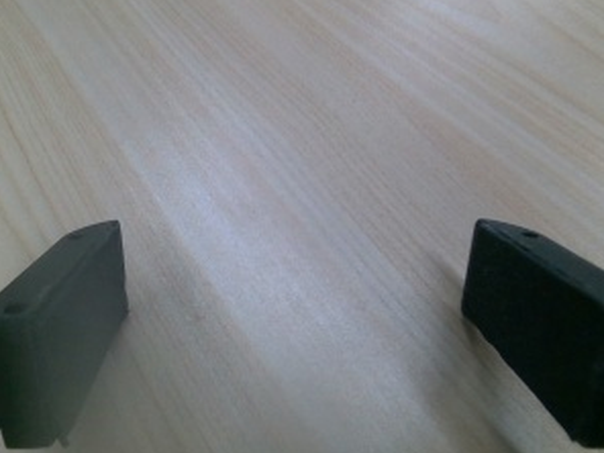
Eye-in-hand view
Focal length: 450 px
[request] Which is nearest the camera out of pixel (227, 135) and pixel (472, 384)?
[reply] pixel (472, 384)
[request] Compare the depth of pixel (388, 278) and pixel (500, 252); which is closer to the camera?
[reply] pixel (500, 252)
[request] At what distance from the camera does pixel (382, 205) appear (cm)? Roughly is fine.
[reply] 12 cm
[request] Estimate the distance from the camera to pixel (360, 31). Answer in cm. Roughly is fine.
[reply] 15 cm
[request] How far would I have to move to get from pixel (360, 80) to pixel (472, 384) in a straight line (cm)? Roughly is fine.
[reply] 9 cm
[request] distance pixel (360, 31) and pixel (388, 278)
Answer in cm. Roughly is fine.
[reply] 9 cm
[request] I want to know how far pixel (360, 80) is from the camera. Answer in cm. Roughly is fine.
[reply] 14 cm
